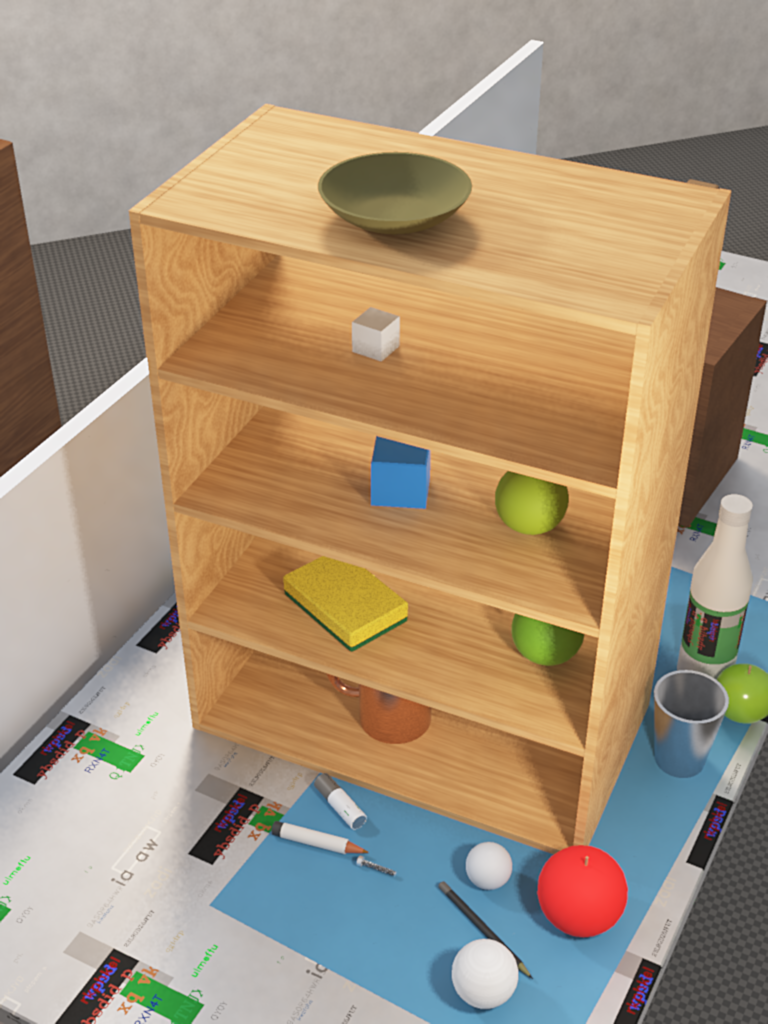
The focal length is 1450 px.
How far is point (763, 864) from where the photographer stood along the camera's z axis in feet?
6.911

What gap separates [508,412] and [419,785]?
1.444 ft

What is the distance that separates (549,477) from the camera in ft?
3.664

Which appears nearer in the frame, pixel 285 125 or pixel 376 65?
pixel 285 125

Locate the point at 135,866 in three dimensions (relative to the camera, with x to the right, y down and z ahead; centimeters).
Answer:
(-23.4, 33.5, 136.9)

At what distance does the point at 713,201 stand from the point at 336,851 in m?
0.684

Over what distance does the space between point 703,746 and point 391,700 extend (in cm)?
30.8

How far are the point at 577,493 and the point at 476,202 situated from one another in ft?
1.009

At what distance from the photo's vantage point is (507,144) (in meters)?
2.253

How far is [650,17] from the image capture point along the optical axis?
12.434 ft

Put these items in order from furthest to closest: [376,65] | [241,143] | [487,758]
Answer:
[376,65] → [487,758] → [241,143]

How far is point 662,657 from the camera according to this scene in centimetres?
158.6

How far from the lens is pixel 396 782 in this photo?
143.7 centimetres

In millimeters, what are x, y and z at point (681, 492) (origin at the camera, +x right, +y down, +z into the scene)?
(276, -18, 1346)

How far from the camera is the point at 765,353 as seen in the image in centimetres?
206.8

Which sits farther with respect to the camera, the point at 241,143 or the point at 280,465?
the point at 280,465

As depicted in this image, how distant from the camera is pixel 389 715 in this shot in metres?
1.451
